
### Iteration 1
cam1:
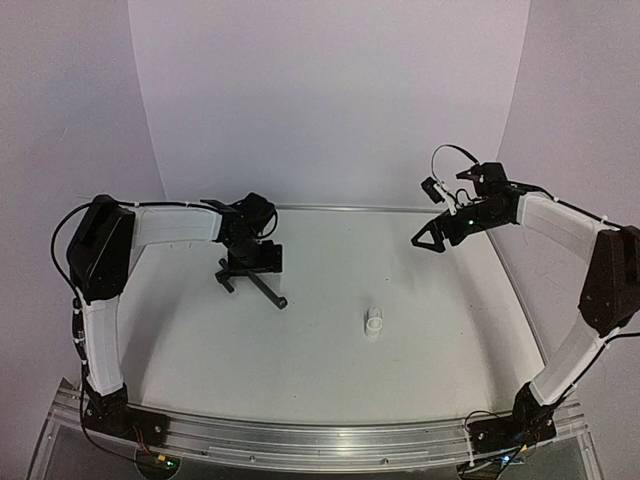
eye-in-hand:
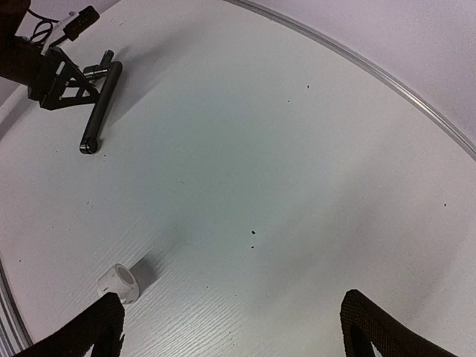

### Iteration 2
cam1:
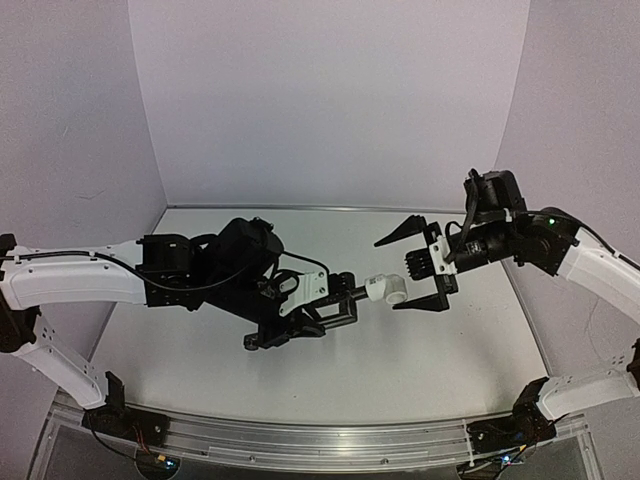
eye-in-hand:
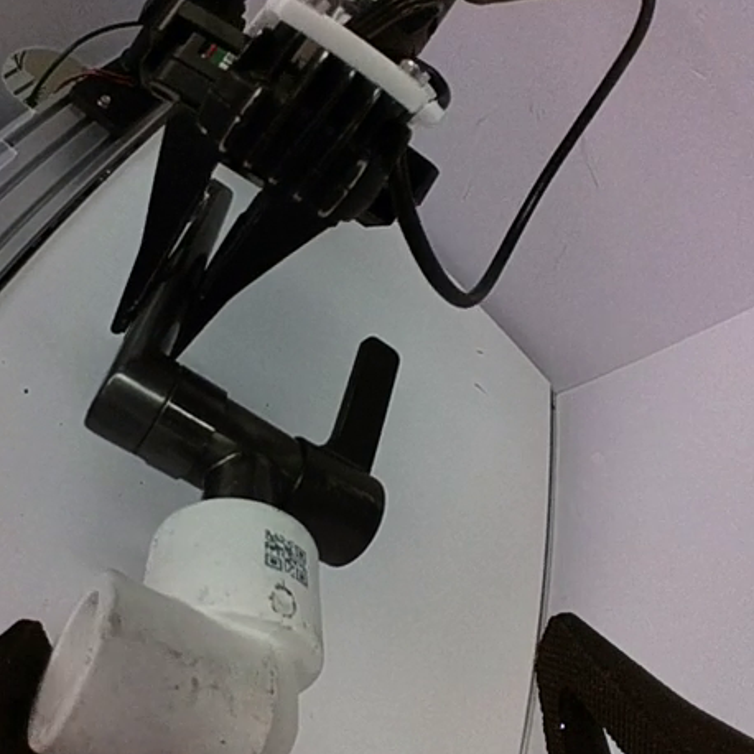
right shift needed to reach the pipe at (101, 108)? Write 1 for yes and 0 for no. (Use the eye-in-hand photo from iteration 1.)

0

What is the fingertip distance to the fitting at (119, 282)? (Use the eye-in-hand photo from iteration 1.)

My estimate: 19.6 centimetres.

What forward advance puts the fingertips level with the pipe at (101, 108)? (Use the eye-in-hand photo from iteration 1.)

33.8 centimetres.

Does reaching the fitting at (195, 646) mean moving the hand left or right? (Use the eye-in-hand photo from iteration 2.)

That's left.

